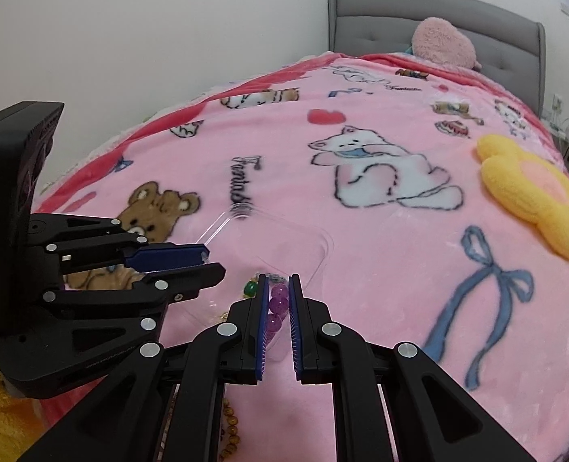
(1) does pixel [399, 280] exceed 10cm in distance from the camera
Solution: yes
(2) When you look at this picture and think about how far things are from the camera, which would you say is nearer, pixel [252, 405] or pixel [73, 298]? Answer in a sentence.
Solution: Pixel [73, 298] is closer to the camera.
(3) What's the straight distance from pixel [73, 298] over to pixel [268, 65] (cm)? Answer in a sentence.
Solution: It comes to 137.3cm.
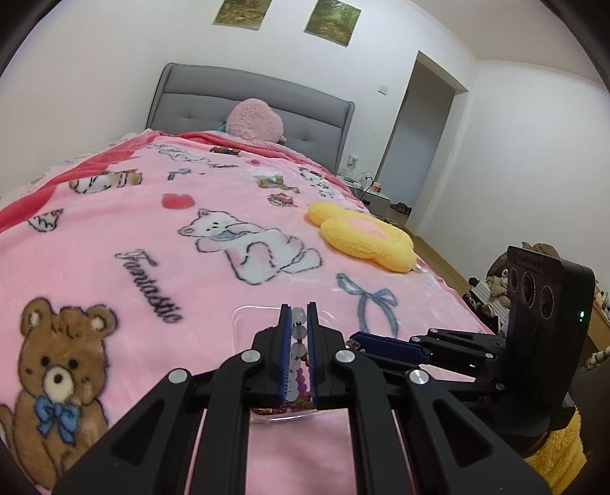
(4) does pixel [493, 224] exceed 70cm in distance from the camera
Solution: yes
(5) When you look at this picture and think about how far things are from the camera, which would you say is nearer, pixel [341, 325] or pixel [298, 264]? Answer in a sentence.
Solution: Pixel [341, 325] is closer to the camera.
(6) What's the straight distance from pixel [455, 148] over to pixel [341, 325] (cm)? Answer in a sentence.
Solution: It comes to 279.9cm.
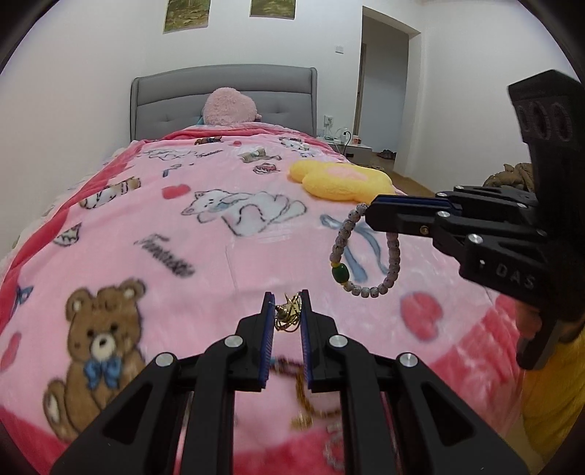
(7) does pixel [135, 291] exceed 18cm in distance from the camera
Solution: yes
(8) When you look at this picture and think about how far things are from the camera, which would you say is nearer, pixel [460, 164] or pixel [119, 189]? Answer in a sentence.
Solution: Pixel [119, 189] is closer to the camera.
(9) What's the straight distance from pixel [245, 366] over to pixel [119, 189] (cm)? Answer in a sentence.
Solution: It comes to 69.4cm.
